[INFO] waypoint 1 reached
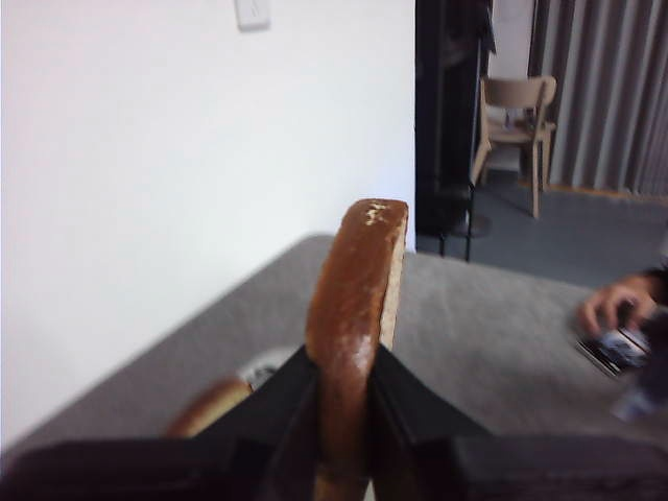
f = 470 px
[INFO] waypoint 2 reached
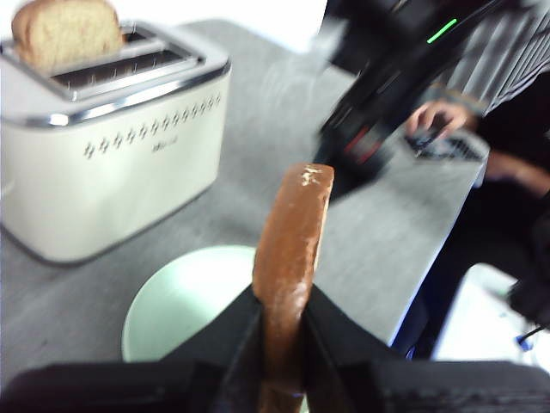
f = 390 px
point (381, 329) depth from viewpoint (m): 0.435
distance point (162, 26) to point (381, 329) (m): 0.435
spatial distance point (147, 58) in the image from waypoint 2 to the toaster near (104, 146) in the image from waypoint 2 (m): 0.124
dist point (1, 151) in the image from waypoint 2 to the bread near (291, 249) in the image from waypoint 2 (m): 0.317
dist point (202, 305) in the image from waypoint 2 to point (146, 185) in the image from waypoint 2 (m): 0.139
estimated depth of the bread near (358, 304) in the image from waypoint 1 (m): 0.104
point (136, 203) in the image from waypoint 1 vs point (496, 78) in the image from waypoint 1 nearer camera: point (136, 203) in the image from waypoint 1
